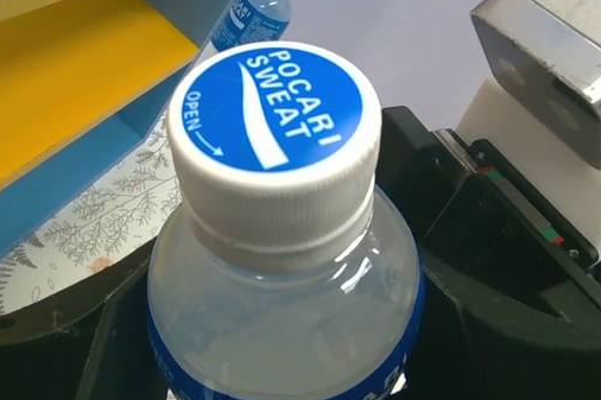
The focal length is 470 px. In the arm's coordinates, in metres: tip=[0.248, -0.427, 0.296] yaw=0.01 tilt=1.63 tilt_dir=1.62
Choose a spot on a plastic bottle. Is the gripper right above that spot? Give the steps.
Plastic bottle: at (274, 287)
Spot straight below the gripper: (125, 373)
Error right in the image ~ -0.032 m (measured in the arm's xy plane; from this camera angle, the point appears right of the landing spot)
Error up in the image ~ -0.050 m (measured in the arm's xy plane; from this camera angle, the point appears above the landing spot)
Image right, in the arm's axes = (cos(yaw), sin(yaw)) = (cos(0.01), sin(0.01)) = (1.000, 0.010)
Image up, in the arm's axes = (-sin(yaw), cos(yaw)) = (-0.010, 1.000)
Move = error right * image right + error up * image up = -0.032 * (1.000, 0.010) + (-0.050) * (-0.010, 1.000) = (-0.032, -0.050) m
Target = tip + move = (0.248, -0.427) + (-0.032, -0.050) = (0.216, -0.477) m
Length of the move = sqrt((-0.032)**2 + (-0.050)**2) = 0.059 m
Lined up (within 0.02 m)? 0.059 >= 0.02, so no
